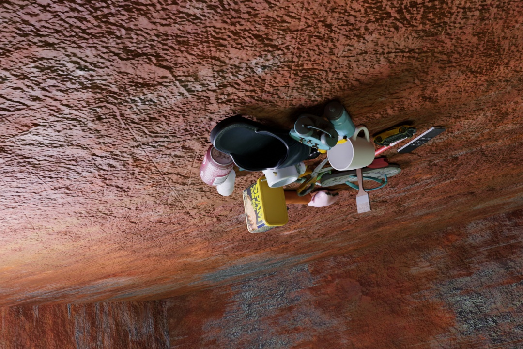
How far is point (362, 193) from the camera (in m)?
1.22
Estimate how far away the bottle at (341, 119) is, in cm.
89.8
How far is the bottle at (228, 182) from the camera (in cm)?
109.3
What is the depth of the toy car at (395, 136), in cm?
105.9
